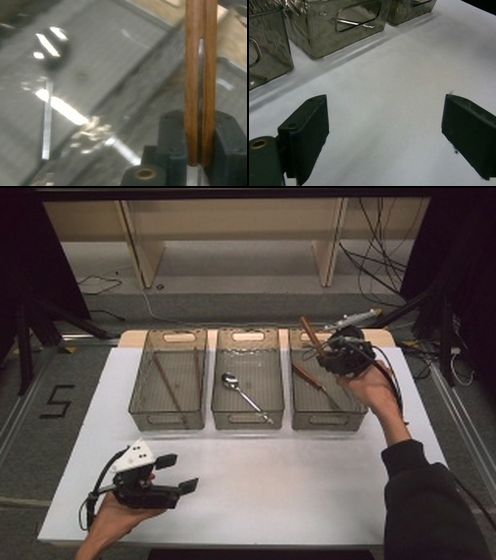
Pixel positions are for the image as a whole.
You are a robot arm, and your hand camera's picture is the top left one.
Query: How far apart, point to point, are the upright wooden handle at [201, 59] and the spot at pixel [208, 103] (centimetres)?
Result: 1.4 centimeters
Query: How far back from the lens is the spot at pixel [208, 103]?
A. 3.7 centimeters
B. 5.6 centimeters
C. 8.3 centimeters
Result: C. 8.3 centimeters
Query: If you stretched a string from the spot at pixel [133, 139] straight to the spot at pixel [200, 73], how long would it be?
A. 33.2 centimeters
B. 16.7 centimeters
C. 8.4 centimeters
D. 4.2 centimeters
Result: B. 16.7 centimeters
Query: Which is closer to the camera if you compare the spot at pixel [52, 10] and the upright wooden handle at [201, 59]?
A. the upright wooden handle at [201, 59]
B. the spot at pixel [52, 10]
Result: A. the upright wooden handle at [201, 59]
